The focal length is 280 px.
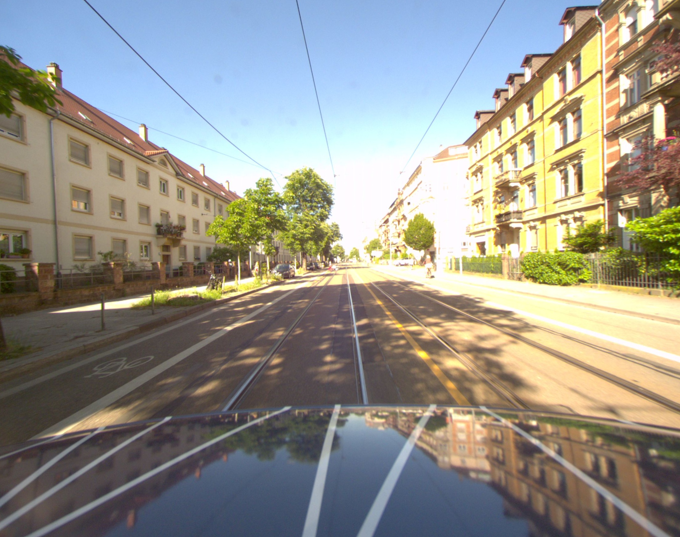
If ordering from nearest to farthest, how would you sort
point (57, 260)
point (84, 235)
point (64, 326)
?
point (64, 326) → point (57, 260) → point (84, 235)

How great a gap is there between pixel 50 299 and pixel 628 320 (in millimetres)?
17443

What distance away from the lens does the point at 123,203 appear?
20695 mm

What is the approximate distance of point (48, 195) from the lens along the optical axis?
606 inches

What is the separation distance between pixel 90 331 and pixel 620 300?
15.4 metres

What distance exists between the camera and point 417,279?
66.4 feet

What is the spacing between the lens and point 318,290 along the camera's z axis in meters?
15.9

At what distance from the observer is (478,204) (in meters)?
33.1

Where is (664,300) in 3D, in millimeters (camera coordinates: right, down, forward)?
(9709, 947, 8522)

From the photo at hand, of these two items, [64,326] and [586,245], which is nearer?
[64,326]

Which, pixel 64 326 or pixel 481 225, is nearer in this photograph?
pixel 64 326

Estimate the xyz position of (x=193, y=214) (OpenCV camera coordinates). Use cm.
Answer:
(-1579, -581, 3016)

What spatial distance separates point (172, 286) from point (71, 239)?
22.0 feet

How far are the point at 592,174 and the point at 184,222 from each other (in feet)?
110

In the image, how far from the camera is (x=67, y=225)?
16.4m

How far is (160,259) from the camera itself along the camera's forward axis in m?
24.7

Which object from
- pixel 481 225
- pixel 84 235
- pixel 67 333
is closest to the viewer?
pixel 67 333

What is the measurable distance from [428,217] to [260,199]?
38213mm

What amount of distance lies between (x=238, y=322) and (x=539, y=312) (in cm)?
861

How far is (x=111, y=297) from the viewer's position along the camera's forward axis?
1228cm

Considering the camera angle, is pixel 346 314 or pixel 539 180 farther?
pixel 539 180

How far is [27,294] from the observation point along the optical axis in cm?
935

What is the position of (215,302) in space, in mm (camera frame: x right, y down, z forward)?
(-5144, 1397, 11696)
